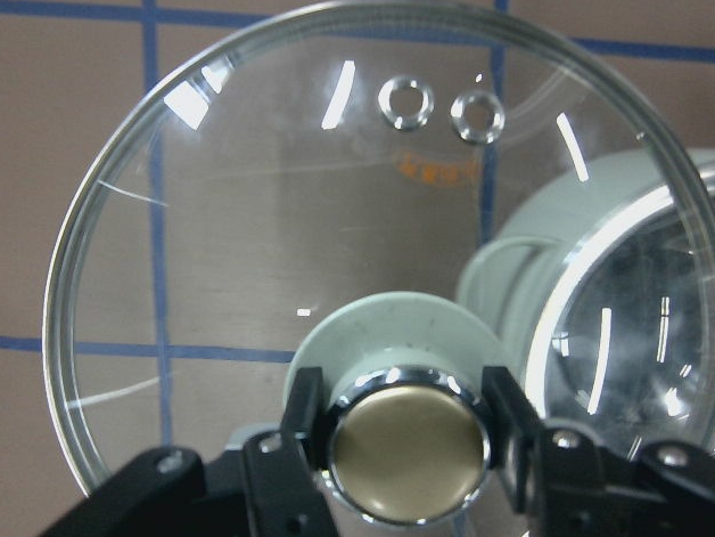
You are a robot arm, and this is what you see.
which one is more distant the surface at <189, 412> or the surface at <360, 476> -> the surface at <189, 412>
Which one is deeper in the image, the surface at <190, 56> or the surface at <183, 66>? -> the surface at <190, 56>
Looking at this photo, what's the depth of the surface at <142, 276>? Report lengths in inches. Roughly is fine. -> 16 in
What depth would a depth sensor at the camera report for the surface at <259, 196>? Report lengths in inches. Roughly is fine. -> 15 in
